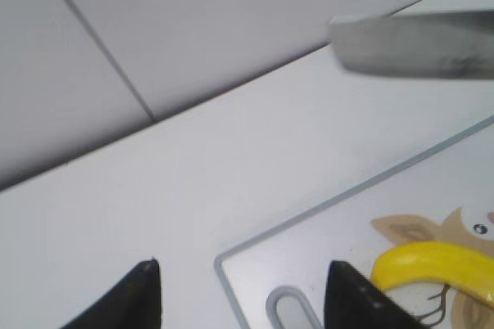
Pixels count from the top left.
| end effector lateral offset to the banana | right: 18 cm |
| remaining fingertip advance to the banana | 19 cm |
